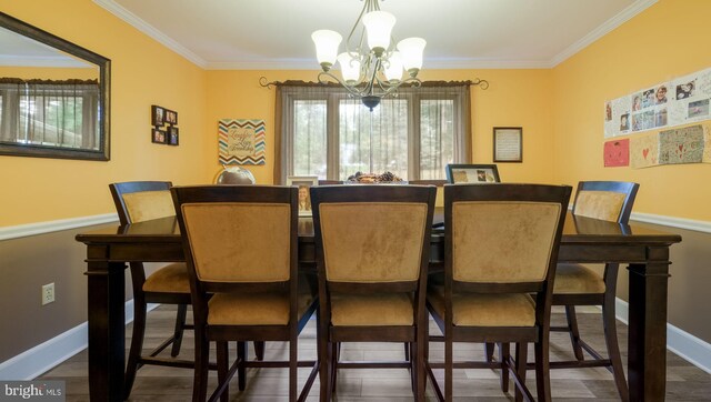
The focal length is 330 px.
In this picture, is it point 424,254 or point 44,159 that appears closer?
point 424,254

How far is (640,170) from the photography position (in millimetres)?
2512

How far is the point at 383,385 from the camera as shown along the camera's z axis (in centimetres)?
178

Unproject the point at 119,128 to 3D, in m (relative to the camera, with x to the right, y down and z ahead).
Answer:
(-1.88, -0.58, 2.63)

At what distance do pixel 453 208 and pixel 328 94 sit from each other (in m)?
2.91

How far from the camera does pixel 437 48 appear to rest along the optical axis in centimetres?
333

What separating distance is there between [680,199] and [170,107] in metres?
4.22

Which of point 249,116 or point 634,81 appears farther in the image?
point 249,116

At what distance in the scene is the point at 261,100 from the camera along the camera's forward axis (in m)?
3.78

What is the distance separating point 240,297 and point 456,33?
288 cm

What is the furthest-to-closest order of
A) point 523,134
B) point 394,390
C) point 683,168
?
point 523,134, point 683,168, point 394,390

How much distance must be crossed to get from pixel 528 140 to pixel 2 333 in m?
4.55

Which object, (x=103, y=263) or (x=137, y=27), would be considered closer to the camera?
(x=103, y=263)

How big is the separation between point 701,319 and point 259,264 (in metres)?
2.66

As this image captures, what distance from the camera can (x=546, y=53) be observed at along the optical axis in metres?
3.49

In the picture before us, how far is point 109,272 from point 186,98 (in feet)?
8.61

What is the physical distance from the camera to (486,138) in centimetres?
375

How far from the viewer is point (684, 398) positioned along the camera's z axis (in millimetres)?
1669

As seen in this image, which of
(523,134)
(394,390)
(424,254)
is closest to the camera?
(424,254)

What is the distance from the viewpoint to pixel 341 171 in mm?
3760

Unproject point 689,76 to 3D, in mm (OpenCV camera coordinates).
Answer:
(2151, -805, 2127)

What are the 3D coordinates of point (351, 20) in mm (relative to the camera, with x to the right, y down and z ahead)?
(-32, -1502, 2746)

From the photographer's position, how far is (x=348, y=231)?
117 centimetres
